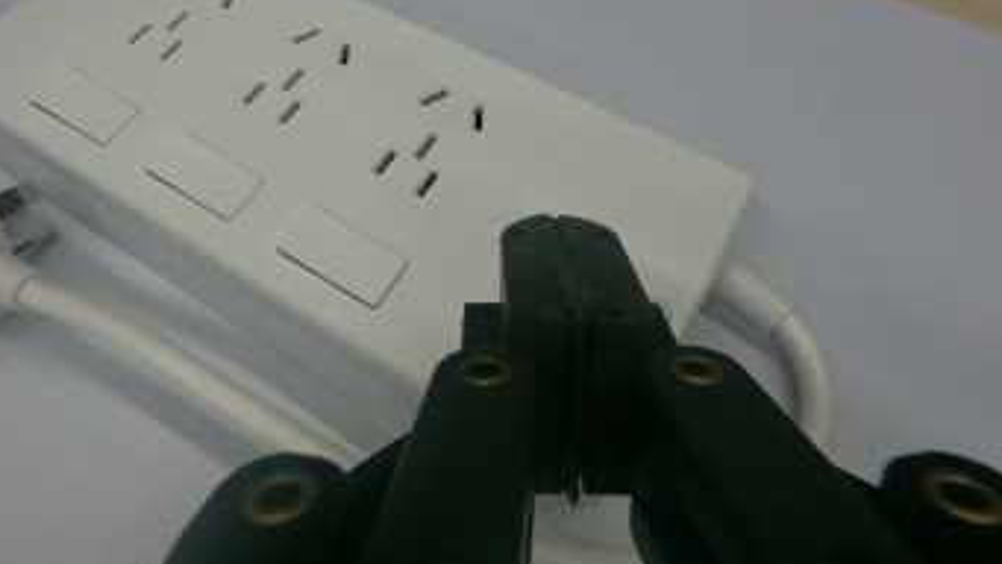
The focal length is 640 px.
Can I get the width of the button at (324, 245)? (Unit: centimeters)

approx. 1.4 cm

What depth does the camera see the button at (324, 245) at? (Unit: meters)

approx. 0.151 m

